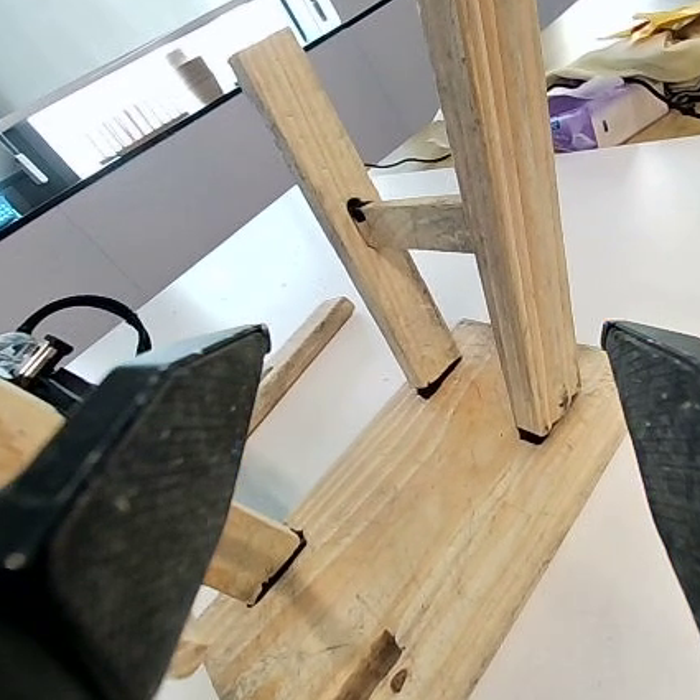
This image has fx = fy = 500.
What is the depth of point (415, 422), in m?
0.293
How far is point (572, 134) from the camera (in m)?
0.530
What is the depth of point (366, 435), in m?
0.306
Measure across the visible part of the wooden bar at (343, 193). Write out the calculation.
Actual size ≈ 19.4 cm
Opposite edges: (259, 44), (444, 372)
Apparent size = √((444 - 259)² + (372 - 44)²) = 377 px
